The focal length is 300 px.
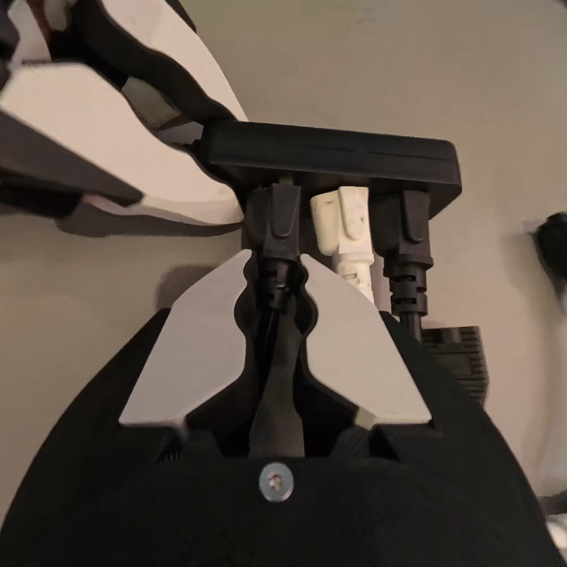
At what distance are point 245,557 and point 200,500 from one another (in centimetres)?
1.0

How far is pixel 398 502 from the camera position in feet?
0.161

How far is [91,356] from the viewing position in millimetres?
134

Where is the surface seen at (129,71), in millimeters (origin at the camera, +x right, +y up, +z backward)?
(-57, 79, -107)

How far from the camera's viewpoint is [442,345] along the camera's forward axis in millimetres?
129

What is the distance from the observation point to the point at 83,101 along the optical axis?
85mm

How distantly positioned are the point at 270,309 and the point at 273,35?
8.15 inches

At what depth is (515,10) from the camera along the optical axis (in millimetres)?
268

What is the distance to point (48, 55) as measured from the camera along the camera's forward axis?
9.7 cm

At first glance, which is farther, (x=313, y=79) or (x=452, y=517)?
(x=313, y=79)

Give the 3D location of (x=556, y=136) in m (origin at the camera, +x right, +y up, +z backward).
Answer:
(0.214, 0.116, -0.231)

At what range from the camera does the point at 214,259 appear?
0.513 feet

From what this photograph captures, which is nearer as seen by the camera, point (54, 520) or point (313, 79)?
point (54, 520)

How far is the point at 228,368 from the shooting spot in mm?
76

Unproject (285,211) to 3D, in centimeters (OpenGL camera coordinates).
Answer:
(0.1, 3.0, -12.2)

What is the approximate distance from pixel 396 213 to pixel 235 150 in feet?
0.243

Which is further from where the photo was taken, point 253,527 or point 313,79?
point 313,79

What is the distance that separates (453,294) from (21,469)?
0.731 ft

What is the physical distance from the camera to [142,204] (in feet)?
0.332

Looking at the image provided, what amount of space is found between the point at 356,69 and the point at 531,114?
147mm

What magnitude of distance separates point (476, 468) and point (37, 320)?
0.548 ft
